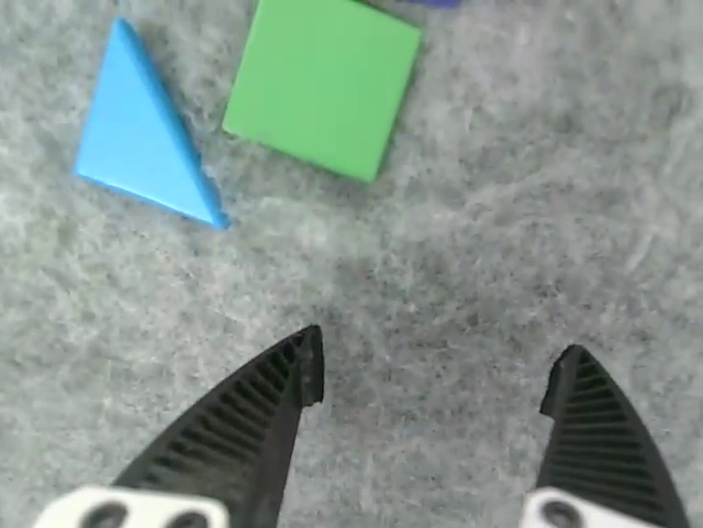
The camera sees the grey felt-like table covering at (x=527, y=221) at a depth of 12.6cm.
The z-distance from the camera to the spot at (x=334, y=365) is 12.8cm.
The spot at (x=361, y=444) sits 13.2cm from the camera.
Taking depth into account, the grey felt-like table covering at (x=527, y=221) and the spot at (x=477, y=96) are 3.4cm apart.
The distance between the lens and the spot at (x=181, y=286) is 12.1cm.
